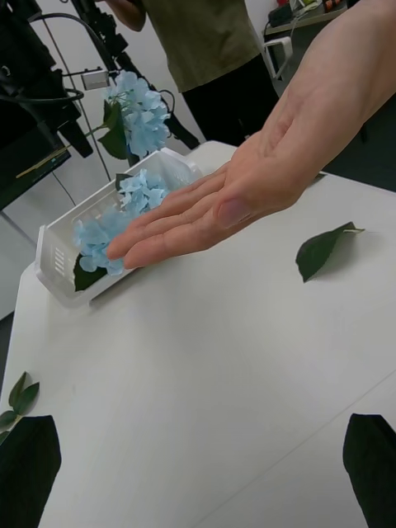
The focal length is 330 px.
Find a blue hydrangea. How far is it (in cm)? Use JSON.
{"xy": [143, 114], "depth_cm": 51.7}
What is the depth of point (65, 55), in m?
1.82
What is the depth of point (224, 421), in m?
0.35
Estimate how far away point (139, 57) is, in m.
1.93
